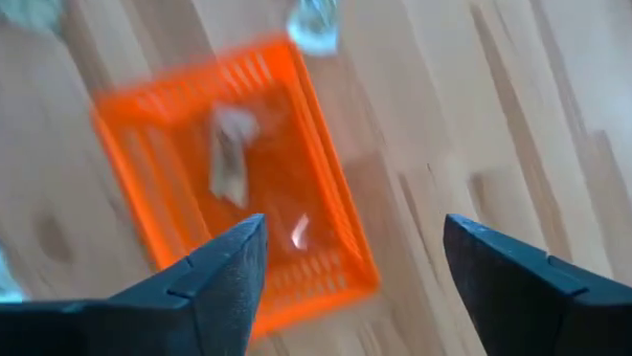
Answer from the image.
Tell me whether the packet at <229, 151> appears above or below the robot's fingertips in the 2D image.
above

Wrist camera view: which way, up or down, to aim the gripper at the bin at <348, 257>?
down

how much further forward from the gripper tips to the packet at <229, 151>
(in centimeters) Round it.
12

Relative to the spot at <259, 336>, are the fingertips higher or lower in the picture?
higher

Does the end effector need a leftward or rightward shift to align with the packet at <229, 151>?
left

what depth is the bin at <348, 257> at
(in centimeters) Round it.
23

